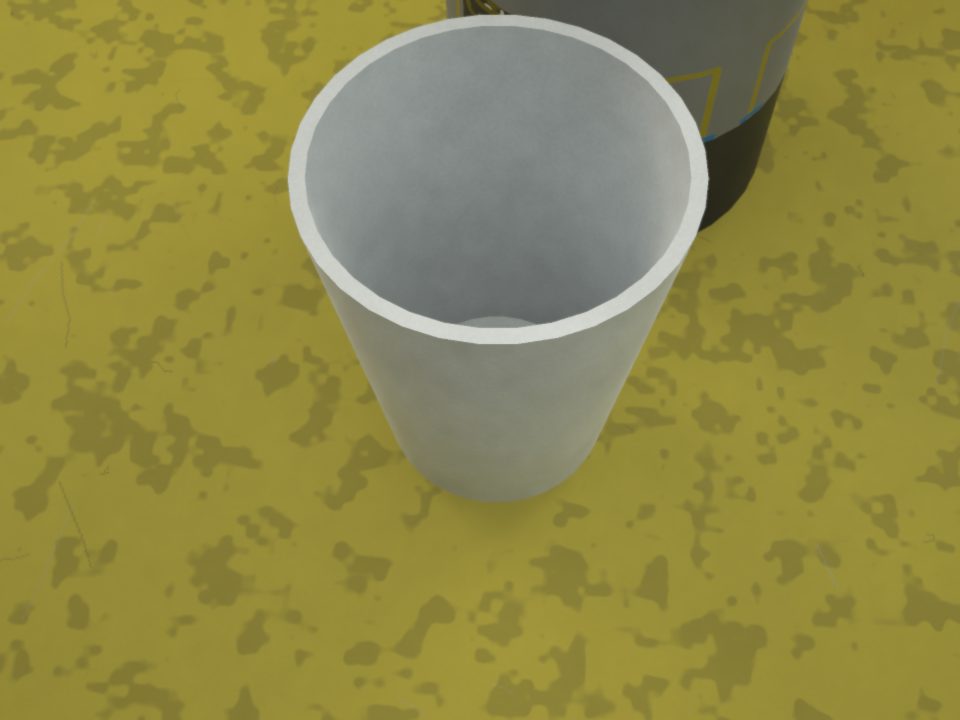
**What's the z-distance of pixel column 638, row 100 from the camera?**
0.221 meters

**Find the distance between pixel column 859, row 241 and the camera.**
0.310 meters

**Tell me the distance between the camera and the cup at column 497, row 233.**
0.270 meters

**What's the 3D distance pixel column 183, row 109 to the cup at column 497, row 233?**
0.120 meters

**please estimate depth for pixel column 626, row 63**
0.218 meters

